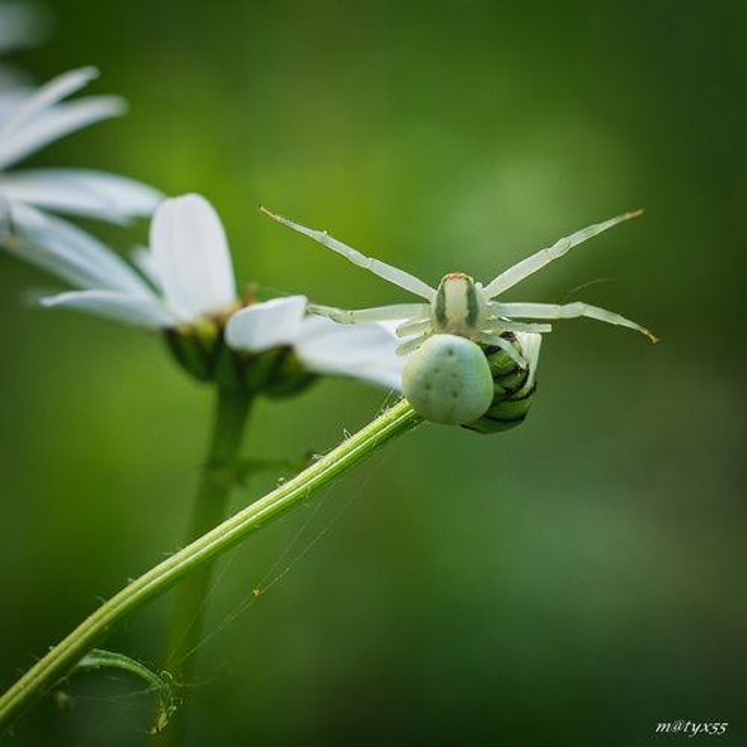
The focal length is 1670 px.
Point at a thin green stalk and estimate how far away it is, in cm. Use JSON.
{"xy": [197, 528], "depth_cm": 11.6}
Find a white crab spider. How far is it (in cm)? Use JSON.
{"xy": [460, 323], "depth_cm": 10.2}
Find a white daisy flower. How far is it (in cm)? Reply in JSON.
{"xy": [200, 293], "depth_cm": 12.8}
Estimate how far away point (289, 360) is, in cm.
12.8
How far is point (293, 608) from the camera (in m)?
0.164
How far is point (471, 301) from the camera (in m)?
0.102
